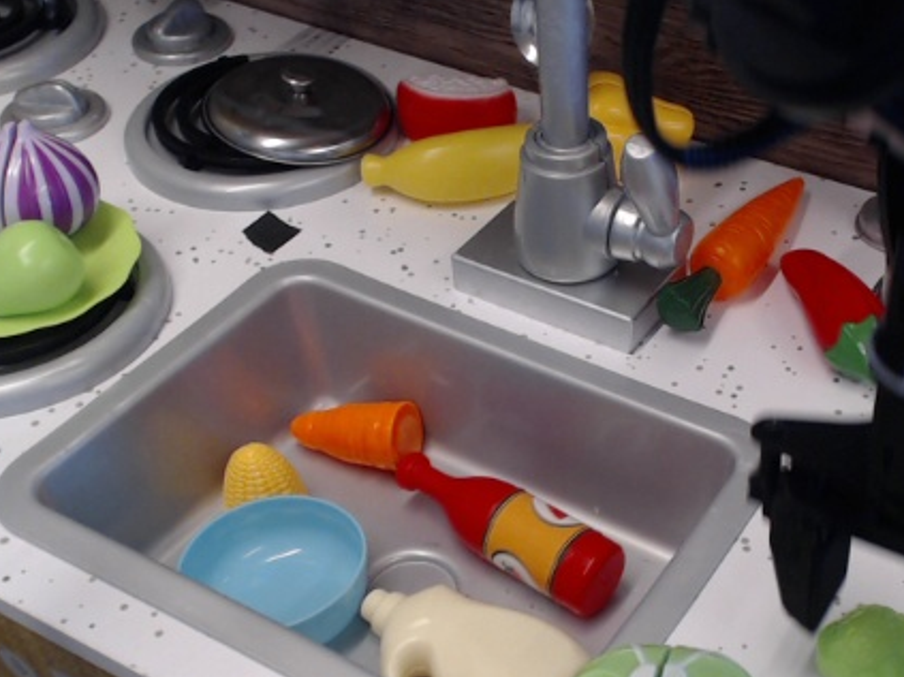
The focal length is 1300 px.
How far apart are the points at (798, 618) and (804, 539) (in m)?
0.036
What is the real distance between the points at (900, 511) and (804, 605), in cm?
5.8
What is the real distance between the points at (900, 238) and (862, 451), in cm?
7.7
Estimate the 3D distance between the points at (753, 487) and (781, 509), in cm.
1.7
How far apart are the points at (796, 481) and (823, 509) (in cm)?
1.1
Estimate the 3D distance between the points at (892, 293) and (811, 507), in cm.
7.9
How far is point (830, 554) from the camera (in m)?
0.393
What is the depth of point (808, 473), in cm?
37.1
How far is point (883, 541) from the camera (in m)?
0.368
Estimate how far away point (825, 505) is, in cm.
37.1
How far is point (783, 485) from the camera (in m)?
0.372
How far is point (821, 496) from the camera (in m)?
0.374
